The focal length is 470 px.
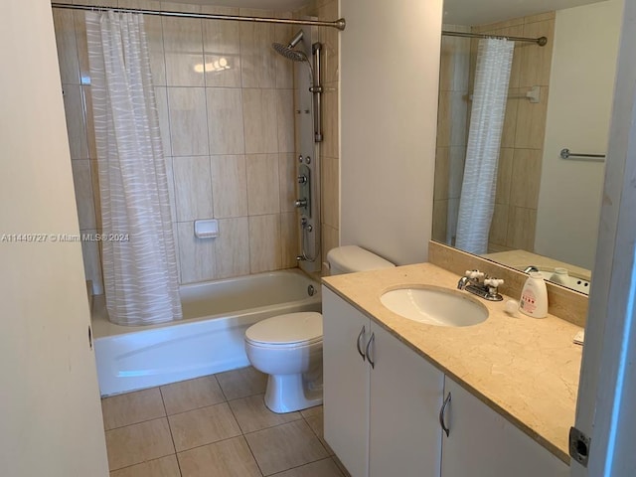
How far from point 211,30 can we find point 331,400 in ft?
8.31

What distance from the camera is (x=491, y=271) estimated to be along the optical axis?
182cm

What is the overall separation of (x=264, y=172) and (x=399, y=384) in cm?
238

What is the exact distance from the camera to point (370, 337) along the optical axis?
63.6 inches

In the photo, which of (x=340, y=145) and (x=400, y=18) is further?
(x=340, y=145)

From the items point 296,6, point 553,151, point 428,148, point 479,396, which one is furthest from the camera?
point 296,6

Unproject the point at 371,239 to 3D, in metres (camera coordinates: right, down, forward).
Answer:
(0.29, 0.01, 2.62)

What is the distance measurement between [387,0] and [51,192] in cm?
184

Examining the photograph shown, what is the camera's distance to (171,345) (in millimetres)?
2797

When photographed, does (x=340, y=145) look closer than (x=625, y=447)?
No

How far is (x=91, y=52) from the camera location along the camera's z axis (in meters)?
2.50

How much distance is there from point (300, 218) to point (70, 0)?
2.03 m

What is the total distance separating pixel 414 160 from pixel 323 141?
1.02 meters

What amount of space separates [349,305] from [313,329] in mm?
837

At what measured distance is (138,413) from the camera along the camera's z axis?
2.52m

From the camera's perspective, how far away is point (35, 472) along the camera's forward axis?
0.76m

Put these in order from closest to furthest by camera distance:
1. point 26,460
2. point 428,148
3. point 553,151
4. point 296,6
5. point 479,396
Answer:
1. point 26,460
2. point 479,396
3. point 553,151
4. point 428,148
5. point 296,6

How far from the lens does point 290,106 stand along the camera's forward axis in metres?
3.53

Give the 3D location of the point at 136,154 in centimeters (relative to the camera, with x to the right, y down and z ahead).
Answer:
(-100, -46, 260)

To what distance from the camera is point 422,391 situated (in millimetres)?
1356

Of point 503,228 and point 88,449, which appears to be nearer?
point 88,449

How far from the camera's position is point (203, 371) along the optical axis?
2.89m

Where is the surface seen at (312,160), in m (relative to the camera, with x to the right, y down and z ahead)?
(-0.04, -0.53, 3.23)
